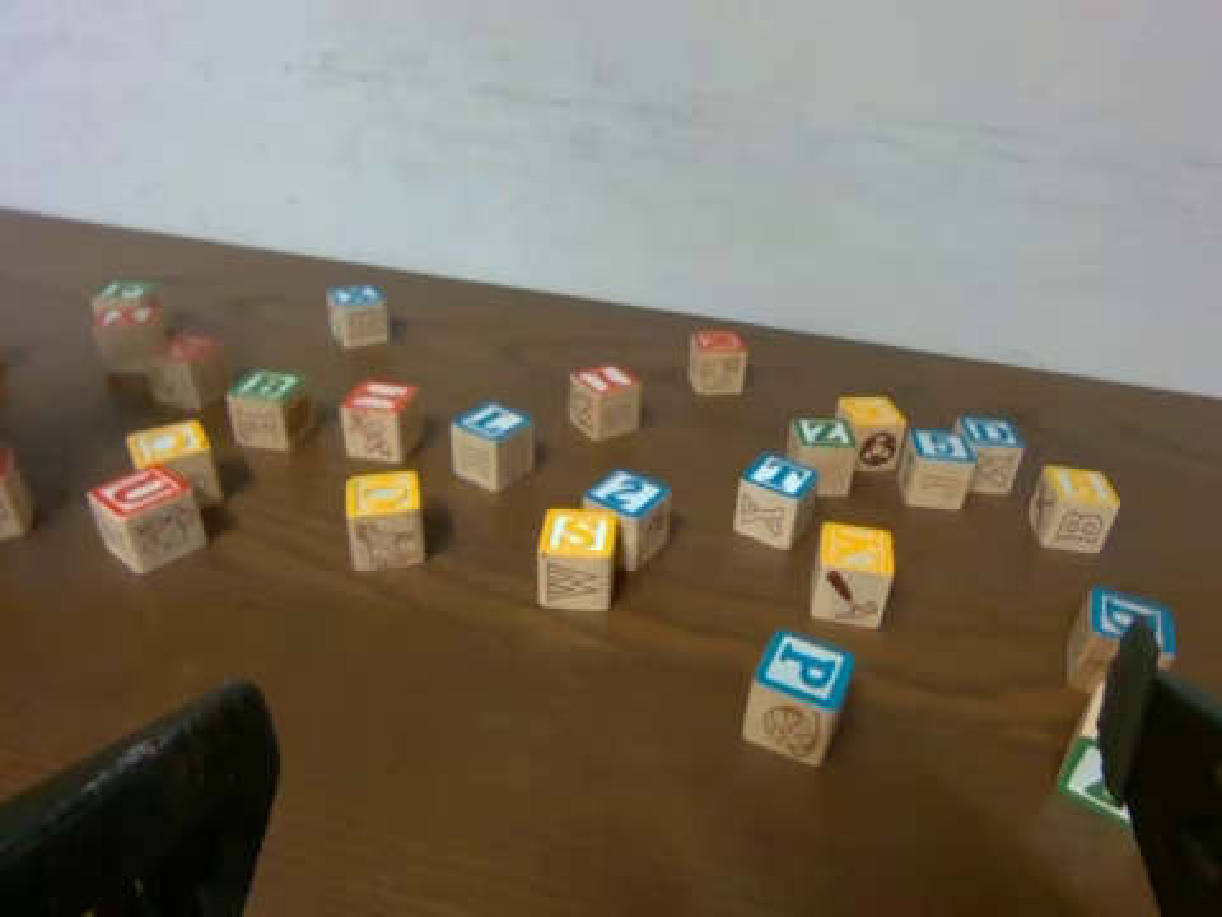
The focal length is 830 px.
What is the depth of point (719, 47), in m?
0.533
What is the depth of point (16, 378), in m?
0.470
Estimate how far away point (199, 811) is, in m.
0.078
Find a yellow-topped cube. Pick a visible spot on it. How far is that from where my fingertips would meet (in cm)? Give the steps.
Where the fingertips would meet: pixel (683, 758), depth ~ 9.5 cm
Yellow-topped cube: pixel (383, 495), depth ~ 35.4 cm
Ahead = object depth - fingertip depth = 35.4 - 9.5 = 25.9 cm
Right of the fingertips ~ -12.9 cm
Down from the fingertips ~ -1.8 cm
Distance = sqrt(ahead**2 + right**2 + down**2) = sqrt(25.9**2 + (-12.9)**2 + (-1.8)**2) = 29.0 cm
